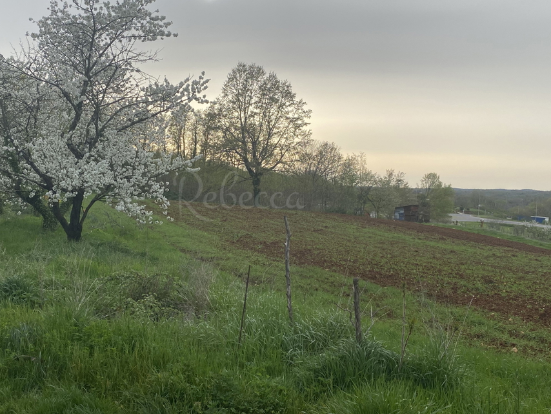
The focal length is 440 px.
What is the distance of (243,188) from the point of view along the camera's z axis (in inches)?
1773

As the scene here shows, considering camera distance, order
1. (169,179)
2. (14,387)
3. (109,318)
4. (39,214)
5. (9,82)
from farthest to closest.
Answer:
(169,179) → (39,214) → (9,82) → (109,318) → (14,387)

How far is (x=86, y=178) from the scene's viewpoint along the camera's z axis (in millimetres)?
11336

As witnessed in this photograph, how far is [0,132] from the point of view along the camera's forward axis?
1270 cm

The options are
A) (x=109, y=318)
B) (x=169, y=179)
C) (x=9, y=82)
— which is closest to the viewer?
(x=109, y=318)

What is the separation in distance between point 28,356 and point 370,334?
418cm

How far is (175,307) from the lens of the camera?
22.8ft

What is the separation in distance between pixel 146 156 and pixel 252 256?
17.1ft

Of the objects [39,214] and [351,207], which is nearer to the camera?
[39,214]

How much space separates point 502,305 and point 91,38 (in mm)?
13051

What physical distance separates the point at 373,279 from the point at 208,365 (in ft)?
29.4

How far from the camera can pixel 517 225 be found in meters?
43.7

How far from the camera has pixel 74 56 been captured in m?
12.5

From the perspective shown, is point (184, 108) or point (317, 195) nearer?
point (184, 108)

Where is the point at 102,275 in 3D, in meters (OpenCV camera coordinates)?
(-3.38, 1.34, 8.41)

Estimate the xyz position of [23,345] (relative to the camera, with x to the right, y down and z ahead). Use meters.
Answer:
(-3.00, 1.64, 5.07)

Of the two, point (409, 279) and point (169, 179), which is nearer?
point (409, 279)

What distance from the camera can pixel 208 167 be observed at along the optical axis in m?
43.2

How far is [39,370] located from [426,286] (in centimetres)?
1036

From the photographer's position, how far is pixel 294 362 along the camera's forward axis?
5.15 meters

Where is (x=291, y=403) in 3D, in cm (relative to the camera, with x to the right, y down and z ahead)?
(14, 188, 430)

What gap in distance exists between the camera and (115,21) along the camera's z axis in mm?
12096

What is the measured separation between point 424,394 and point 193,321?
125 inches
